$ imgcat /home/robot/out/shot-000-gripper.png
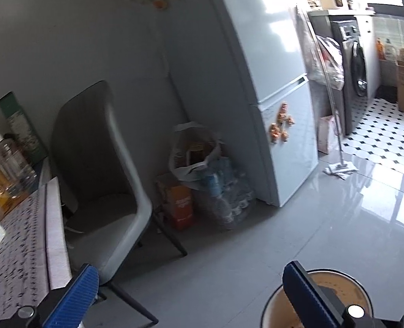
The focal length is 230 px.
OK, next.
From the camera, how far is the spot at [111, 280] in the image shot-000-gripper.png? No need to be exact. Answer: It's 66 centimetres away.
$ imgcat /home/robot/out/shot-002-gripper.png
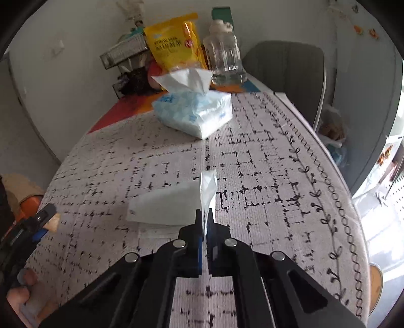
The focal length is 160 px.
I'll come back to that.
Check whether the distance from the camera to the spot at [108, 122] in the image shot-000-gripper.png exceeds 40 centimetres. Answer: Yes.
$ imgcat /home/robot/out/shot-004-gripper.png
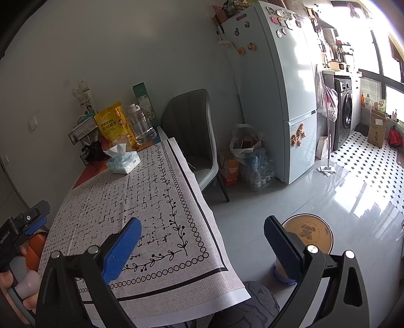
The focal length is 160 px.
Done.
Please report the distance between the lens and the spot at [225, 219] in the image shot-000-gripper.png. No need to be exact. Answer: Maybe 115 centimetres.
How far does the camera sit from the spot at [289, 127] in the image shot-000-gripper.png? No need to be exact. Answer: Somewhere near 104 centimetres.
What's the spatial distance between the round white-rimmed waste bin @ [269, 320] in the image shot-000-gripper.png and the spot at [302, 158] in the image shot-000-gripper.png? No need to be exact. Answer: My estimate is 95 centimetres.
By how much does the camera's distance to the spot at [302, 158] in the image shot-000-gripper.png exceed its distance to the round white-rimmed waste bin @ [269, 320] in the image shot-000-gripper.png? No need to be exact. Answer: It's 78 centimetres farther away.
